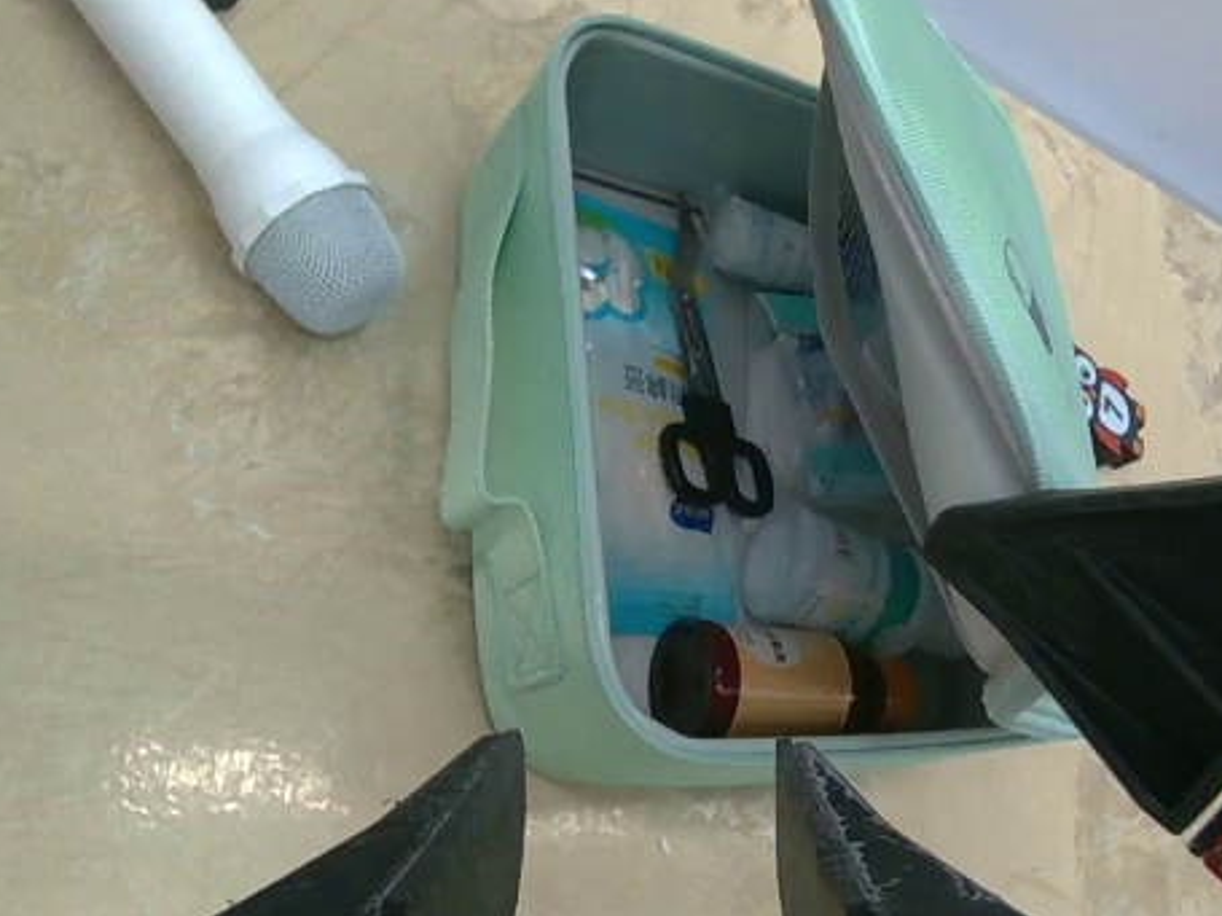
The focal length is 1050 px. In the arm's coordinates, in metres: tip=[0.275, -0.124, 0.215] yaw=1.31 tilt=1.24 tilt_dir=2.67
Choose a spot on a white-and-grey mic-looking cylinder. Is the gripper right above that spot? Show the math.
White-and-grey mic-looking cylinder: pixel (302, 221)
Going straight down, the gripper lands at: (310, 861)
Offset right in the image ≈ -0.037 m
Offset up in the image ≈ 0.181 m
Image right, in the arm's axes = (cos(yaw), sin(yaw)) = (cos(1.31), sin(1.31)) = (0.258, 0.966)
Image up, in the arm's axes = (-sin(yaw), cos(yaw)) = (-0.966, 0.258)
Move = offset right × image right + offset up × image up = -0.037 × (0.258, 0.966) + 0.181 × (-0.966, 0.258) = (-0.184, 0.011) m
Goal = tip + move = (0.275, -0.124) + (-0.184, 0.011) = (0.091, -0.113) m
Length of the move = √((-0.184)² + 0.011²) = 0.184 m
Lined up (within 0.02 m)? 0.184 ≥ 0.02, so no
